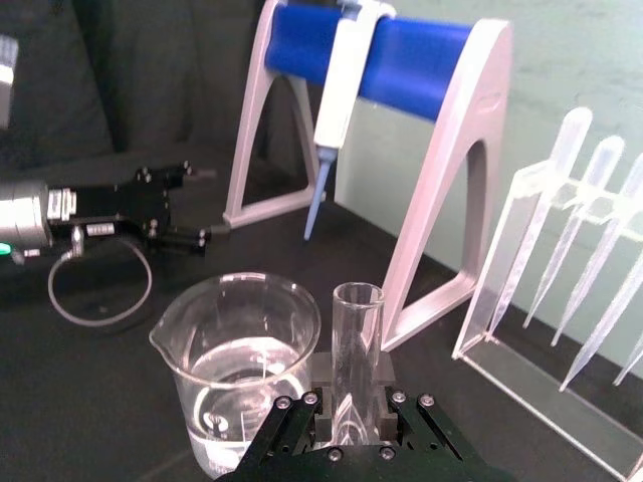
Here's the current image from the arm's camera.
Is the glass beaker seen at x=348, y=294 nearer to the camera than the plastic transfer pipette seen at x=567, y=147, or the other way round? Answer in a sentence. Of the two, the plastic transfer pipette seen at x=567, y=147 and the glass beaker seen at x=348, y=294, the one nearest the camera is the glass beaker.
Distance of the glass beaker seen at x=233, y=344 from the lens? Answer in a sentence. The depth at the glass beaker seen at x=233, y=344 is 29.8 cm.
